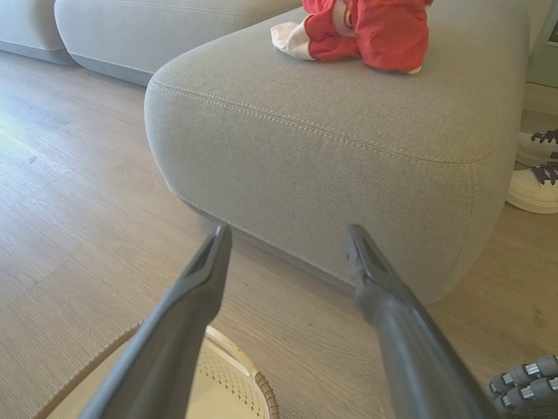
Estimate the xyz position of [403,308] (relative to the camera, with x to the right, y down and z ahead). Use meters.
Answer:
(0.029, 0.023, 0.068)

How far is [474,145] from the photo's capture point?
0.965 feet

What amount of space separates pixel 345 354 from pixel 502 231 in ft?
1.556

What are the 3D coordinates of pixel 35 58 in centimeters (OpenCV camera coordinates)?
(-122.9, -76.3, 148.5)

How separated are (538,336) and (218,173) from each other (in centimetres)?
60.8

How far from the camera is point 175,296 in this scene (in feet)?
0.252

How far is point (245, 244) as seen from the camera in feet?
2.159

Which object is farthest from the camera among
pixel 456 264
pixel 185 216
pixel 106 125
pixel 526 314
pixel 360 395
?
pixel 106 125

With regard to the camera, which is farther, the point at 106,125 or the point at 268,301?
the point at 106,125

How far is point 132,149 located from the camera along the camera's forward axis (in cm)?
94.6

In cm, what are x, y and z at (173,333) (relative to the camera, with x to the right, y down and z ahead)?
(-2.4, 2.8, 6.9)

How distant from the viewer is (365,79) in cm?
35.7

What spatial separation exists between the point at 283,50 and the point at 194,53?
6.44 inches

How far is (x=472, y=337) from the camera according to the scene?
488mm

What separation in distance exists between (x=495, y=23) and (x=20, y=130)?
1.444 m

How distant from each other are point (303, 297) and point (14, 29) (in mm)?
1920

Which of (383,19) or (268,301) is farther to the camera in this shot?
(268,301)

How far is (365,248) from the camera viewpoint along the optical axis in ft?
0.288

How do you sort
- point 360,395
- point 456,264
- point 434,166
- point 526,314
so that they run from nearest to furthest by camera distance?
point 434,166 < point 456,264 < point 360,395 < point 526,314

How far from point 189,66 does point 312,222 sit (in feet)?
1.003

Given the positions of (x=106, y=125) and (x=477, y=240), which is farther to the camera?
(x=106, y=125)

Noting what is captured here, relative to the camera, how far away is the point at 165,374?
0.063m

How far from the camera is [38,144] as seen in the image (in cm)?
99.3
